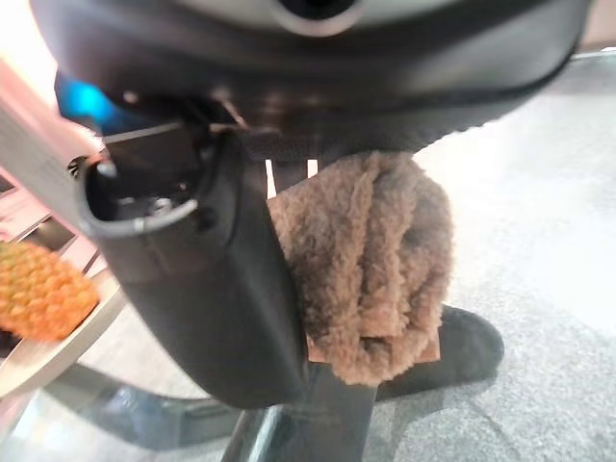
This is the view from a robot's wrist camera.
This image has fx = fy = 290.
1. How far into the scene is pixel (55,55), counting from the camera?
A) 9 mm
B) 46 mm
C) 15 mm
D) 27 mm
B) 46 mm
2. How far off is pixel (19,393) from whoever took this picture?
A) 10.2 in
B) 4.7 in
A) 10.2 in
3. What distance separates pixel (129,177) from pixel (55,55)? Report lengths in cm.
2.1 cm
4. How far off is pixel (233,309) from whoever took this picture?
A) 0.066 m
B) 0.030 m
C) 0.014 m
A) 0.066 m
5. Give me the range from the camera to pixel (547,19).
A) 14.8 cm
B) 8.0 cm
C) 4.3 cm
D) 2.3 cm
C) 4.3 cm
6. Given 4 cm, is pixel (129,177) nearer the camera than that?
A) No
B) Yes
A) No
